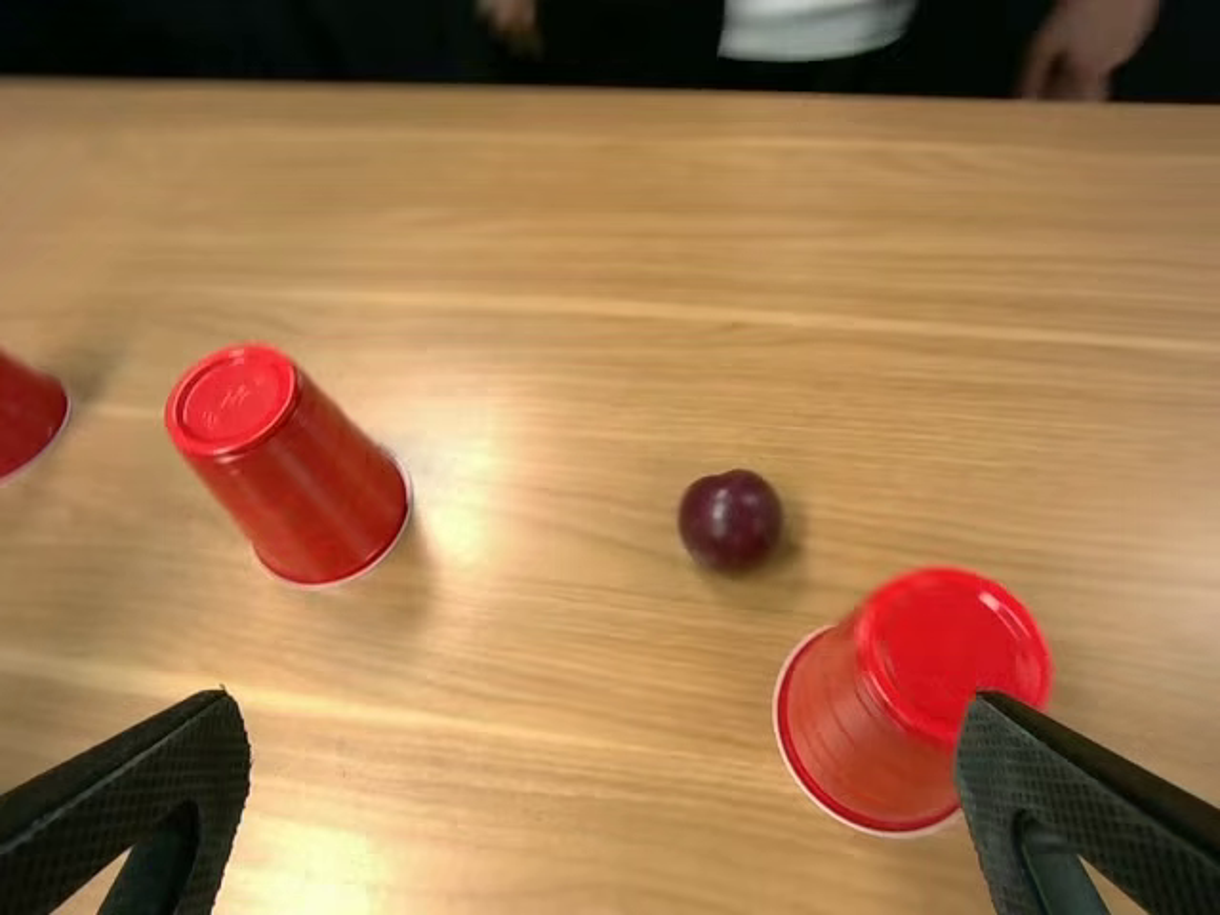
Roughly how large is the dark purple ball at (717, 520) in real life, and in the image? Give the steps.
Real size ~ 5.1 cm
Edges: (679, 520), (782, 520)
Size in pixels = 782 - 679 = 103 px
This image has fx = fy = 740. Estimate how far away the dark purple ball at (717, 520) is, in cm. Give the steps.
Distance = focal length * real size / size in pixels = 740 * 5.1 / 103 = 36.6 cm
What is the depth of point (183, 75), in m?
0.72
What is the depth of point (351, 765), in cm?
35.7
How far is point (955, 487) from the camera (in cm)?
40.1
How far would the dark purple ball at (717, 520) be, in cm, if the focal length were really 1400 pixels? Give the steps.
Distance = focal length * real size / size in pixels = 1400 * 5.1 / 103 = 69.3 cm
